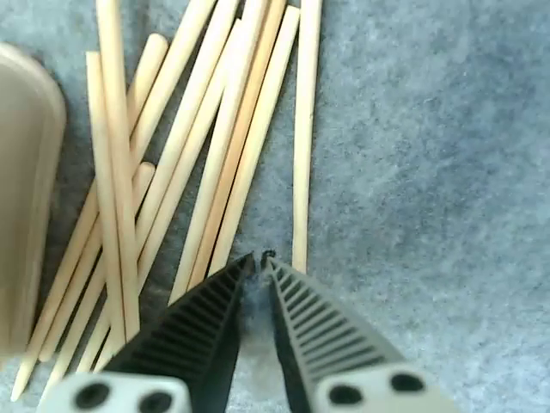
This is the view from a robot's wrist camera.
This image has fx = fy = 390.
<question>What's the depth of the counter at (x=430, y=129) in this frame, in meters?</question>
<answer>0.132 meters</answer>
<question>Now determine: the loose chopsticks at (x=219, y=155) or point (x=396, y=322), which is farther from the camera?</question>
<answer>Point (x=396, y=322)</answer>
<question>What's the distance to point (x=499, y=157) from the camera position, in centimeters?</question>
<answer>13.7 centimeters</answer>
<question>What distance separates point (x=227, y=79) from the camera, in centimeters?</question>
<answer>11.8 centimeters</answer>
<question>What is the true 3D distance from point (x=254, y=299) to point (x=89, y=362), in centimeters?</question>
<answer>10.2 centimeters</answer>
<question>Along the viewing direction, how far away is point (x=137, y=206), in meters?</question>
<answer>0.142 meters</answer>
